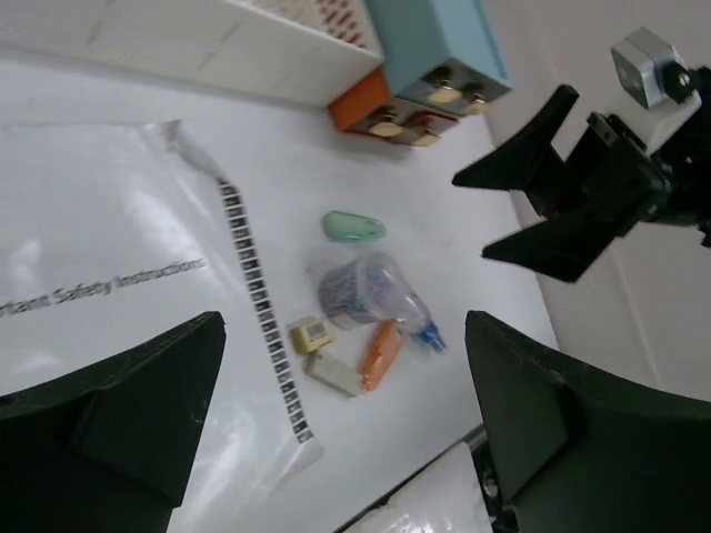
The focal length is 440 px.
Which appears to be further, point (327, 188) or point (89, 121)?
point (327, 188)

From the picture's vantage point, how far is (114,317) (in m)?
0.260

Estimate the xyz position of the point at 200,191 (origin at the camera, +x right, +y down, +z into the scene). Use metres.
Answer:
(-0.110, -0.056, 0.301)

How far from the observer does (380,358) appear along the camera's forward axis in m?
0.408

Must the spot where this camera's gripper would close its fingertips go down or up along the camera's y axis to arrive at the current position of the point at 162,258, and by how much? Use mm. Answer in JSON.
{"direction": "up", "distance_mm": 26}

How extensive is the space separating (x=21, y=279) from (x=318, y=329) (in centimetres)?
20.5

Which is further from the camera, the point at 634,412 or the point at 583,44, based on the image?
the point at 583,44

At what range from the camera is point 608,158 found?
0.303 m

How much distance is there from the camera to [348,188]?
46.7cm

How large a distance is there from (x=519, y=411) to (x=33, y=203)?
0.902ft

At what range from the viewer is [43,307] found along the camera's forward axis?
235 mm

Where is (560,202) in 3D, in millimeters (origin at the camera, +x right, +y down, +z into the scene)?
(171, -59, 366)

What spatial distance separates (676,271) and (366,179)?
21.68 inches

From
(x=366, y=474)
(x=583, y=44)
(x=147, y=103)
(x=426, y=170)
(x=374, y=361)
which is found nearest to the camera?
(x=147, y=103)

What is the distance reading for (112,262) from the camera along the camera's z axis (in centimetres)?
26.7

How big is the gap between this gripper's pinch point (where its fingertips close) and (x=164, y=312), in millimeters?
177

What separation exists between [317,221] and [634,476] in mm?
374

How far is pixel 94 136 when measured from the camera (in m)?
0.272

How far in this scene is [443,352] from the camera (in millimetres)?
486

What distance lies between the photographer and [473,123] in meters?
0.805

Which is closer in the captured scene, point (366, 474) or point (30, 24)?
point (30, 24)

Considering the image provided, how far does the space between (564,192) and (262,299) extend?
0.852ft

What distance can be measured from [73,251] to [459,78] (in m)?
0.372

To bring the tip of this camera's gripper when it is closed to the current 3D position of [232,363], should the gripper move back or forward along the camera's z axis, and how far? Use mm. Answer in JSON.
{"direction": "forward", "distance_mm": 150}

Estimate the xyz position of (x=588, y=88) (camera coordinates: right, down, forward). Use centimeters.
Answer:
(40.3, -32.4, 75.5)

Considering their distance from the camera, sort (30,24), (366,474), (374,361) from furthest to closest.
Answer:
(374,361)
(366,474)
(30,24)

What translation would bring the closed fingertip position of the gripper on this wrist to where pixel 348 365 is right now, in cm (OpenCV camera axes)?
(-0.3, 6.8, 24.3)
